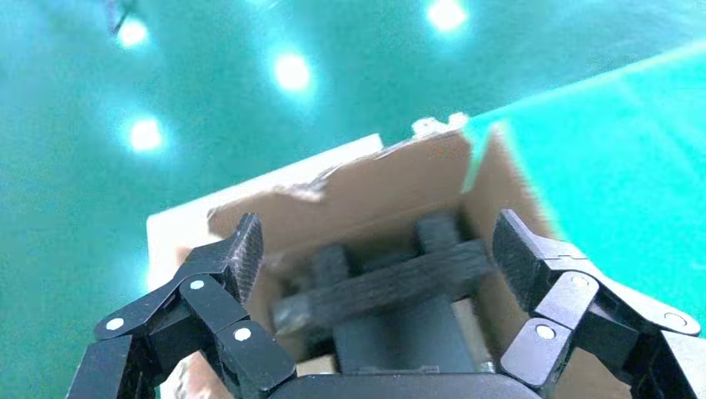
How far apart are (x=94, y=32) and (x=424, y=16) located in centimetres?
57.2

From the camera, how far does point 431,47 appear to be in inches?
20.46

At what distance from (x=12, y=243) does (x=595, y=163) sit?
32.31 inches

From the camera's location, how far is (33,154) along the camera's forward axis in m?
0.579

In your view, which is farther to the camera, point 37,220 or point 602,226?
point 37,220

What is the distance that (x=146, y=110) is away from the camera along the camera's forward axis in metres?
0.568

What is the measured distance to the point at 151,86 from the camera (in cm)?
58.0

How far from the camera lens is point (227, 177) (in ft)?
1.682

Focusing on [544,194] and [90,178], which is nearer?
[544,194]

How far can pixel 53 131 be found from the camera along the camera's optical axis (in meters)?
0.586

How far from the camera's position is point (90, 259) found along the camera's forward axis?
0.512 meters

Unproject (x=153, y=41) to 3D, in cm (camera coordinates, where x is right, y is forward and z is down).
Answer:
(-33.8, 60.6, -27.4)

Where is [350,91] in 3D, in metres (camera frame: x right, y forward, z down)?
(-0.006, 0.521, -0.163)

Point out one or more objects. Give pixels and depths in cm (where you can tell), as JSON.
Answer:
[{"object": "foam block", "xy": [391, 278], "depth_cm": 27.4}, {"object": "carton", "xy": [383, 187]}]

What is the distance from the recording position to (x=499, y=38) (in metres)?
0.507

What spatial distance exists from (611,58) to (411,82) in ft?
0.857

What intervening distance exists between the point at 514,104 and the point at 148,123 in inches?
21.23
